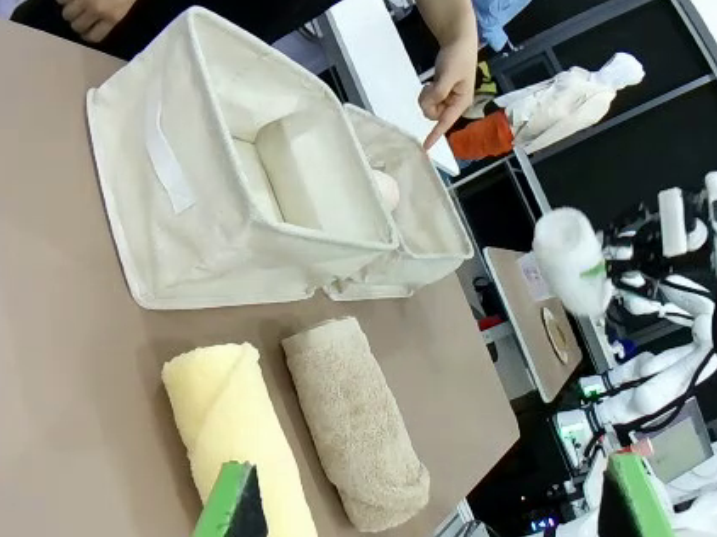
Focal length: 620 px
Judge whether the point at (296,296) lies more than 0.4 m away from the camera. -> yes
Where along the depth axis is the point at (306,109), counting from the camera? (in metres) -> approximately 0.71 m
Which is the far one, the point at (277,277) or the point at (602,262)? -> the point at (602,262)
